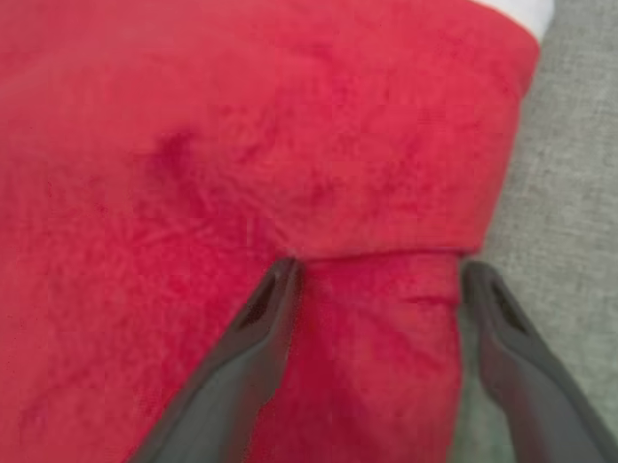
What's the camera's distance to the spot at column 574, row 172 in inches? 3.6 in
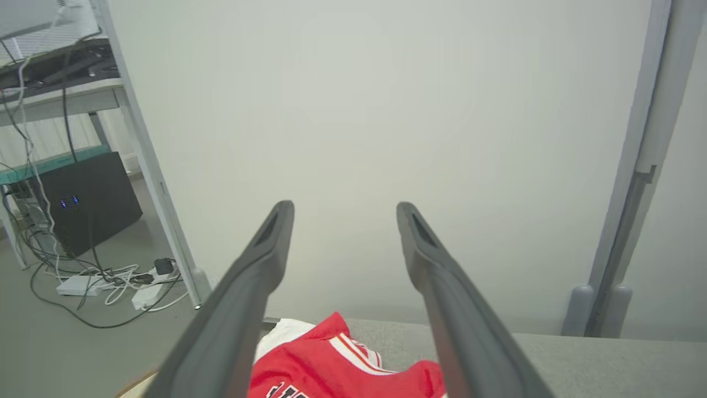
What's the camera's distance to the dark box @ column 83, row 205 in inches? 50.1 in
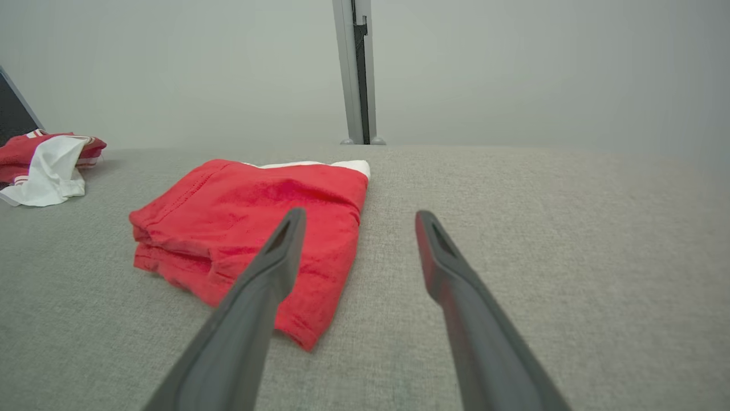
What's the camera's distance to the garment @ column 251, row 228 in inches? 7.6 in
